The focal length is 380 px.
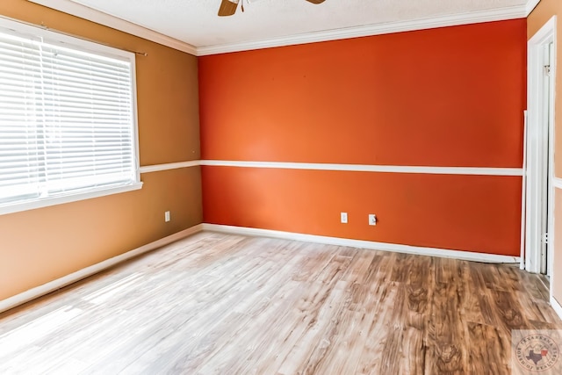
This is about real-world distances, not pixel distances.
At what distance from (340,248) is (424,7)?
8.37 ft

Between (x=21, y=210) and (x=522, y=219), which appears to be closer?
(x=21, y=210)

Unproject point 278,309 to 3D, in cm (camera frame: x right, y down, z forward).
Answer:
(-2, 90, 280)

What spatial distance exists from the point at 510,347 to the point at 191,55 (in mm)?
4486

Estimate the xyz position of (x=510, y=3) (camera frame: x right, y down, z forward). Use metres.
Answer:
(2.01, -1.61, 3.32)

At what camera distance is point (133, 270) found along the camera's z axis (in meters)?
3.63

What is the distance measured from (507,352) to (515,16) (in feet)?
9.69

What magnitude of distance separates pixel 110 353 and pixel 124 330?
0.88 ft

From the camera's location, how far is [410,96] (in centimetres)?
392

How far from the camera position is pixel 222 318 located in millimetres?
2682

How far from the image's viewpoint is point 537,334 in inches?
93.5

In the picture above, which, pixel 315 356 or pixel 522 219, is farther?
pixel 522 219

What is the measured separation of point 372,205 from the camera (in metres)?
4.21

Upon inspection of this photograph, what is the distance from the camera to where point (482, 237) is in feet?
12.3

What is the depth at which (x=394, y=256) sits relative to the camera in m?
3.97

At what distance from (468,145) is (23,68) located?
395 cm

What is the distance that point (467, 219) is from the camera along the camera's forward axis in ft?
12.5

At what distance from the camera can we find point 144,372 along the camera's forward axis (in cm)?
207

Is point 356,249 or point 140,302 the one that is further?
point 356,249

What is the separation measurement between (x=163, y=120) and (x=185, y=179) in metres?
0.82

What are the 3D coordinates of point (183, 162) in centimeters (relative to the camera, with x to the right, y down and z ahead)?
(-123, -32, 481)

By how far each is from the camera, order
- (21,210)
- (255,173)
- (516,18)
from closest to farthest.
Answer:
(21,210), (516,18), (255,173)

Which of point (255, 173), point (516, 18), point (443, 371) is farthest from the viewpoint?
point (255, 173)
